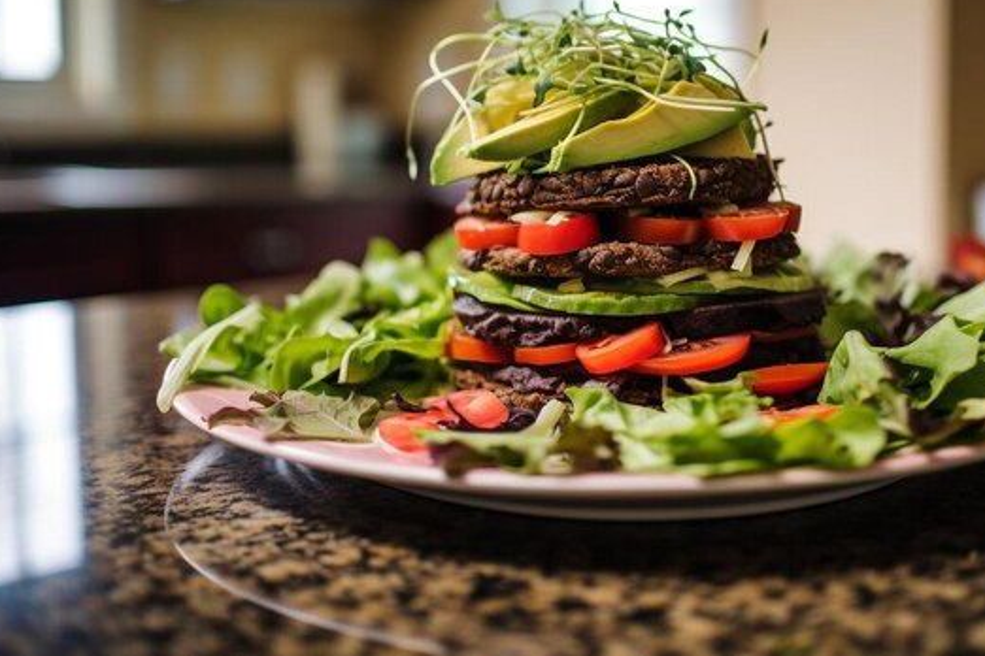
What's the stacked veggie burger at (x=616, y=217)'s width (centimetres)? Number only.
11.5
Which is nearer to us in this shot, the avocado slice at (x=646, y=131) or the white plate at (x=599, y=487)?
white plate
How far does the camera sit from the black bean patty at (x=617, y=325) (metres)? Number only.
0.563
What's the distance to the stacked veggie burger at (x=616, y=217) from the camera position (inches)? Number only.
22.8
